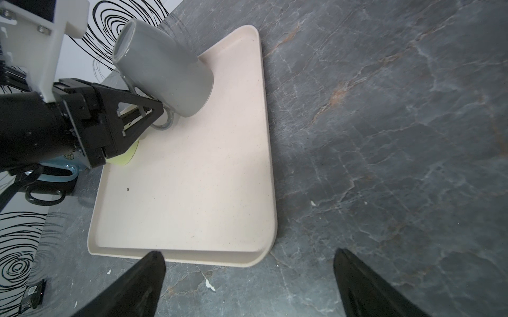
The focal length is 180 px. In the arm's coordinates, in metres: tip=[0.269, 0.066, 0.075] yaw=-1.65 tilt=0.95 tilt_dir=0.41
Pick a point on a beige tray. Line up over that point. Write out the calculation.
Beige tray: pixel (192, 178)
Where the gripper would land: (293, 247)
Offset right in the picture ≈ -0.131 m
Offset up in the picture ≈ 0.069 m
Picture right, in the arm's axes = (cos(yaw), sin(yaw)) = (cos(-1.65), sin(-1.65)) = (-0.079, -0.997)
Picture up, in the arm's axes = (-sin(yaw), cos(yaw)) = (0.997, -0.079)
Move = offset right × picture right + offset up × picture up = -0.131 × (-0.079, -0.997) + 0.069 × (0.997, -0.079) = (0.079, 0.125) m
New position = tip + move = (0.269, 0.066) + (0.079, 0.125) = (0.348, 0.191) m
Length of the move = √(0.079² + 0.125²) = 0.148 m
Lined up to begin with (within 0.02 m)? 0.148 ≥ 0.02, so no
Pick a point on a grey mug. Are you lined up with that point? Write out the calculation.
Grey mug: pixel (164, 69)
Where the gripper would land: (293, 247)
Offset right in the picture ≈ -0.123 m
Offset up in the picture ≈ 0.181 m
Picture right, in the arm's axes = (cos(yaw), sin(yaw)) = (cos(-1.65), sin(-1.65)) = (-0.079, -0.997)
Picture up, in the arm's axes = (-sin(yaw), cos(yaw)) = (0.997, -0.079)
Move = offset right × picture right + offset up × picture up = -0.123 × (-0.079, -0.997) + 0.181 × (0.997, -0.079) = (0.190, 0.108) m
New position = tip + move = (0.269, 0.066) + (0.190, 0.108) = (0.459, 0.174) m
Length of the move = √(0.190² + 0.108²) = 0.219 m
Lined up (within 0.02 m)? 0.219 ≥ 0.02, so no
